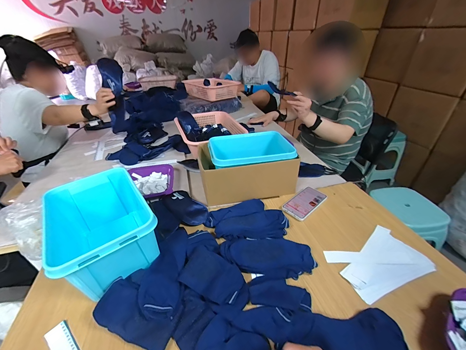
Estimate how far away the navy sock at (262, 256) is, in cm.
53.0
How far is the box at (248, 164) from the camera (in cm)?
74.7
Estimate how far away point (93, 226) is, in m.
0.433
